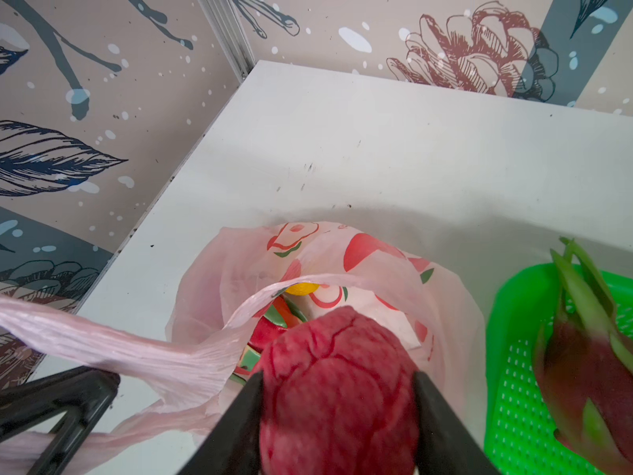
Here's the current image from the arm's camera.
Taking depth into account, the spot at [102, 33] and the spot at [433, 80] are 0.528 metres apart.
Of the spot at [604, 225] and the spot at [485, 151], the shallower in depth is the spot at [604, 225].
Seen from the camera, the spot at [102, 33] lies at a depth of 0.415 metres.
